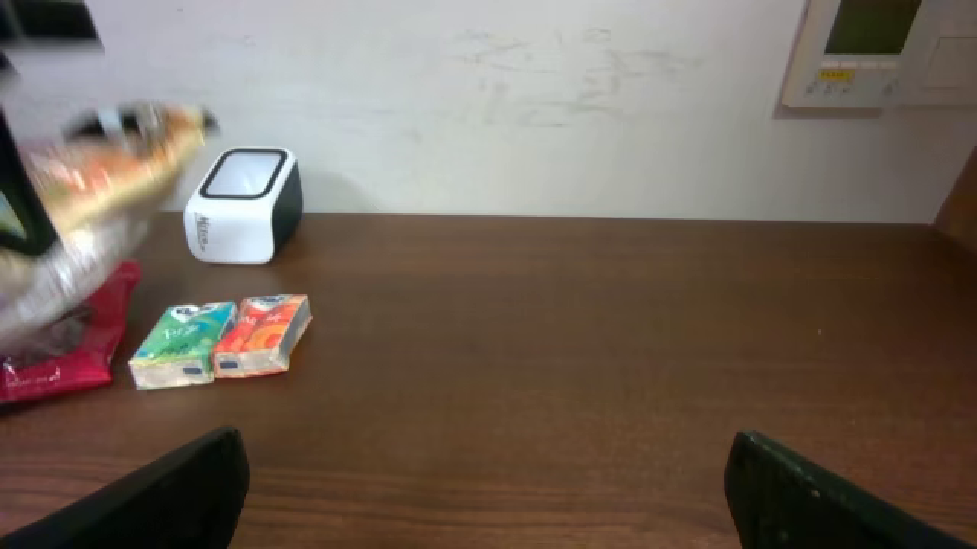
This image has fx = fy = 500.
(1) How far should the hand move laterally to line up with the packet located at x=171, y=360? In centimeters, please. Just the number. Count right as positive.
Solution: -21.8
(2) Sideways adjustment for the orange Kleenex pack? In centimeters, please. Just the number. Use signs: + is right.
Solution: -16.5
(3) Tell me how far into the scene the packet located at x=171, y=360 sits, measured from the camera. In centimeters, please. Just the number.
Solution: 34.1
